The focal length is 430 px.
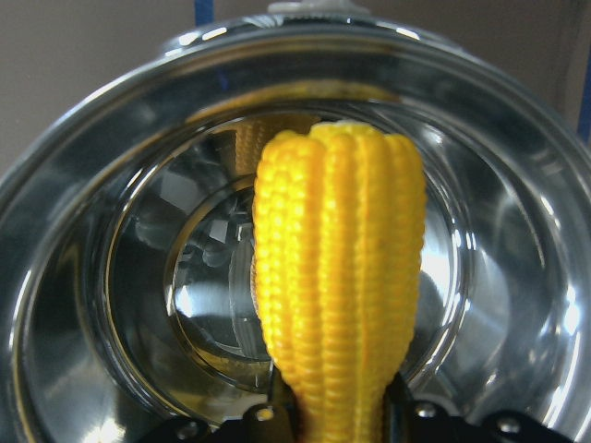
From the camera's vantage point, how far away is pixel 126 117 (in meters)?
0.120

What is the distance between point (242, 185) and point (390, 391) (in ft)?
0.395

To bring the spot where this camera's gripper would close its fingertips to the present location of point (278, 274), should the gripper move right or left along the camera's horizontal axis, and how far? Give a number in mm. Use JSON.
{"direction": "left", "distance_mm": 18}

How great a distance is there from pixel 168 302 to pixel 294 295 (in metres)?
0.138

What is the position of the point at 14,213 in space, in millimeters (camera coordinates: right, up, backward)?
(-80, 2, -120)

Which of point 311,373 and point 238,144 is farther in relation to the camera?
point 238,144

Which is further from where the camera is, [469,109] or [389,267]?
[469,109]

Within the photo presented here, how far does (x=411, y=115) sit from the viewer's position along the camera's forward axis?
6.02 inches

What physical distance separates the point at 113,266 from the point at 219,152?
7.2 cm

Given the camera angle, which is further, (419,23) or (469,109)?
(419,23)

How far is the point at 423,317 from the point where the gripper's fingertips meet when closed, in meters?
0.104

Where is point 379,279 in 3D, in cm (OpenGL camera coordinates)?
(2.1, -1.6, -11.5)

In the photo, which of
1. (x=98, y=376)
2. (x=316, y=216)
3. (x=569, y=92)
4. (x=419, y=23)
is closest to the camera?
(x=316, y=216)

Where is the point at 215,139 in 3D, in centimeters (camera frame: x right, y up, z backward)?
(-3.7, 3.5, -18.6)

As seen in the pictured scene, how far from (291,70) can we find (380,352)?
0.085 metres

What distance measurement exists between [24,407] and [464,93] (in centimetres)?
18.0

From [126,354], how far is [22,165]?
12.6cm

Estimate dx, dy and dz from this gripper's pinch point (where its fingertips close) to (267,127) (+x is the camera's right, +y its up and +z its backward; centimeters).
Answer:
(-2.5, 9.7, -1.5)

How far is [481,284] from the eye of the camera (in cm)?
21.9

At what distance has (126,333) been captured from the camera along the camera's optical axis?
0.213m

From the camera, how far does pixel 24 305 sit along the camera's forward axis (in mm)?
137

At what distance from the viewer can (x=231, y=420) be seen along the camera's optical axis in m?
0.112

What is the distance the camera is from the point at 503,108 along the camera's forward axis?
13.5 centimetres

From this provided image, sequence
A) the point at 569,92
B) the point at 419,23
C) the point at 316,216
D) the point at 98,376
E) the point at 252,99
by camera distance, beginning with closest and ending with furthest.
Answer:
the point at 316,216
the point at 252,99
the point at 98,376
the point at 419,23
the point at 569,92

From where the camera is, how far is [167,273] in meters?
0.230

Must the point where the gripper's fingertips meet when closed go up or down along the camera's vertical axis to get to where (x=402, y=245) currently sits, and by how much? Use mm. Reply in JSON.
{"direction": "up", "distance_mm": 52}

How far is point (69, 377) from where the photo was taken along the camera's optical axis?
0.568ft
